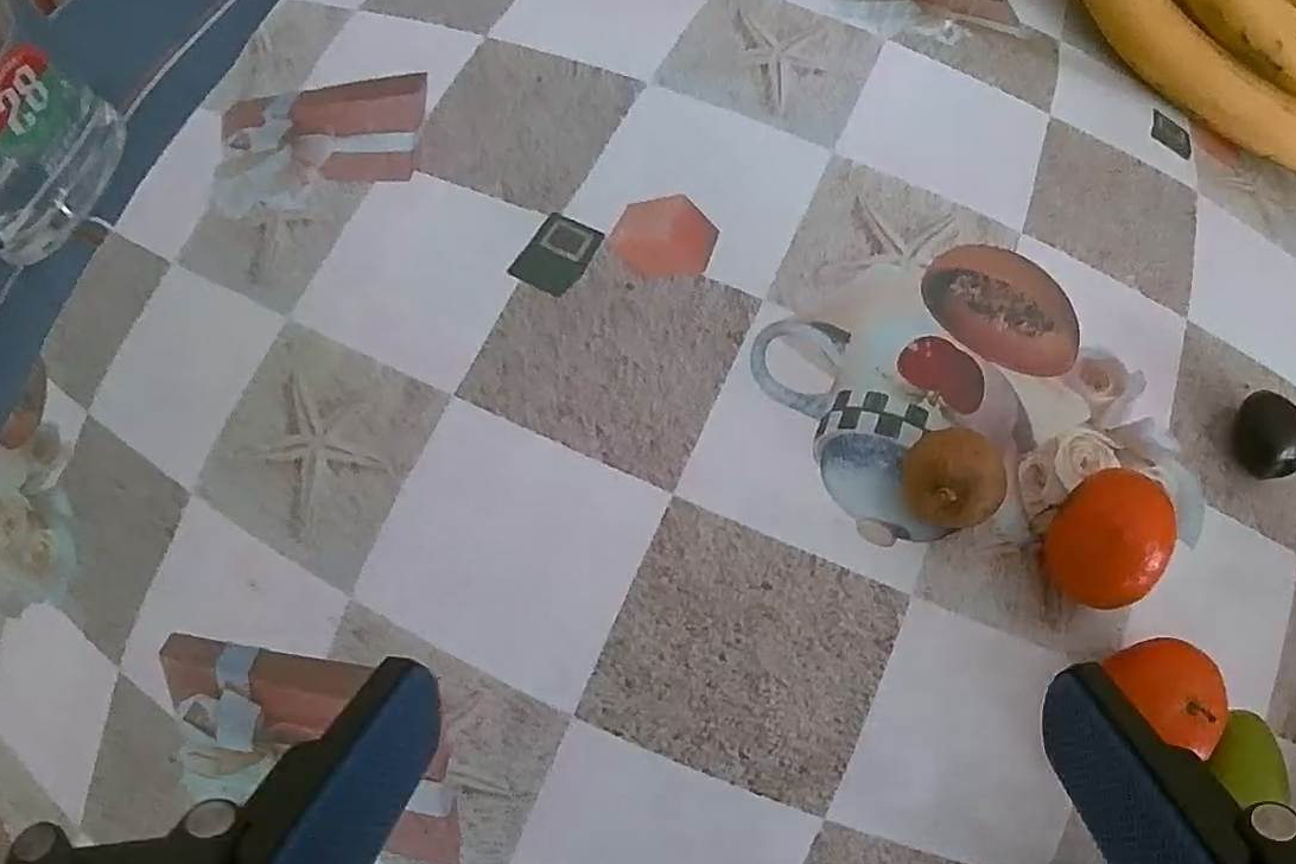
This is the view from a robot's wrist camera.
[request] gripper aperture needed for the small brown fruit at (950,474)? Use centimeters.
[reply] Approximately 2.6 centimeters.
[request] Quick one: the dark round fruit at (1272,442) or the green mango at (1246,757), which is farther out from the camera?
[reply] The dark round fruit.
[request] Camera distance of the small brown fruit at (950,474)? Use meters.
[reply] Approximately 0.170 meters.
